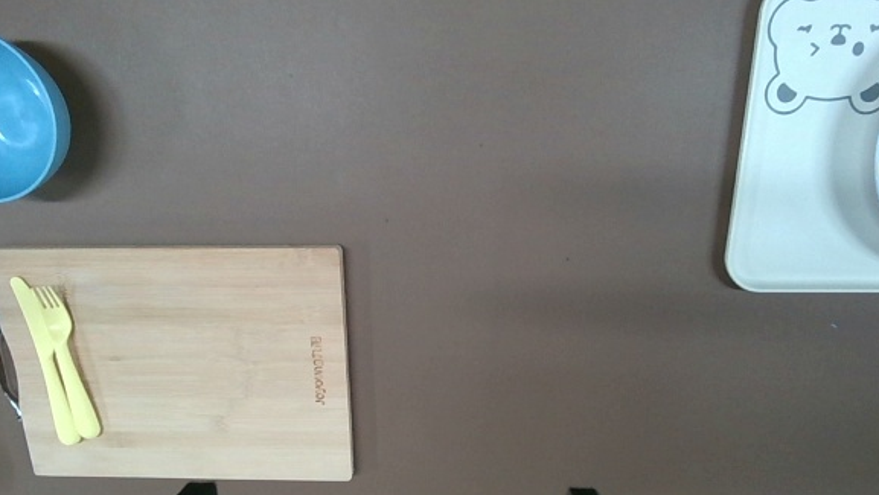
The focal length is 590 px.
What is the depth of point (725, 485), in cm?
59.8
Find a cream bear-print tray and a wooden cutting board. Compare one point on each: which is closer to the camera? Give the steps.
Cream bear-print tray: at (832, 51), depth ≈ 48.4 cm
Wooden cutting board: at (209, 351), depth ≈ 55.9 cm
Compare the depths: 48.4 < 55.9
Answer: cream bear-print tray
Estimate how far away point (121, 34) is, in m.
0.49
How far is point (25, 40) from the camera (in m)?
0.50
